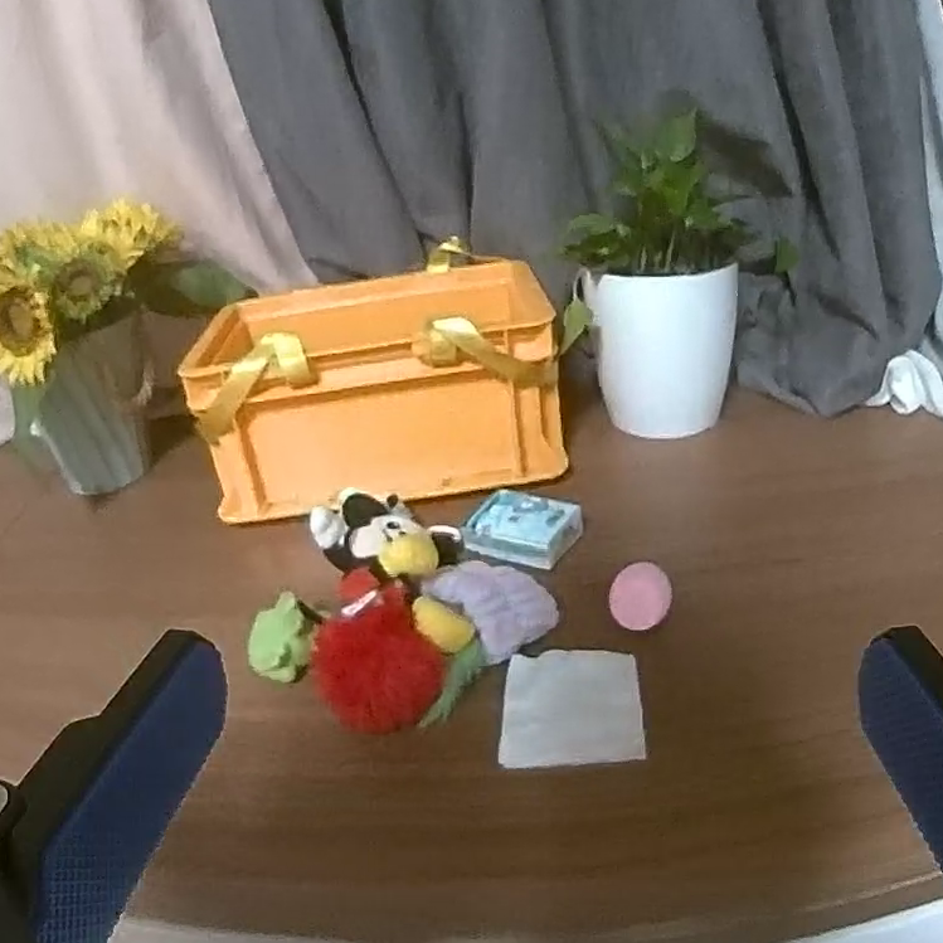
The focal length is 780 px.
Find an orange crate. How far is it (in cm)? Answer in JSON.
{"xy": [390, 397], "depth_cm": 57.7}
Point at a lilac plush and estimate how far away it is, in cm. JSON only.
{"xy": [495, 602], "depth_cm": 43.8}
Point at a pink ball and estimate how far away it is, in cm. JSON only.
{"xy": [640, 593], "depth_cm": 45.0}
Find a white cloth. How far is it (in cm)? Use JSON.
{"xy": [574, 708], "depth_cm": 40.3}
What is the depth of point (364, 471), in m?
0.60
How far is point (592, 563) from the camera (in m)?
0.53
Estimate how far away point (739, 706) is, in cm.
39.5
